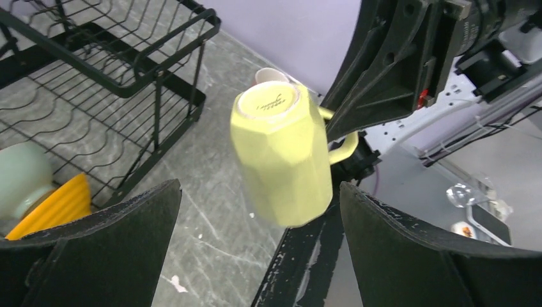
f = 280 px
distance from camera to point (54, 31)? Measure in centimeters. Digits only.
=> 58.6
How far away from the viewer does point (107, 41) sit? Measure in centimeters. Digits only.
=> 56.7
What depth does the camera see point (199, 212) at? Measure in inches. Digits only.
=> 19.9
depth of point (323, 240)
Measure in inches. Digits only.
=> 22.2
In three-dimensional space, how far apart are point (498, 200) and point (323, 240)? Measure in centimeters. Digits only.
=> 71.0
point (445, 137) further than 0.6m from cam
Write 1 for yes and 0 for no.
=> 1
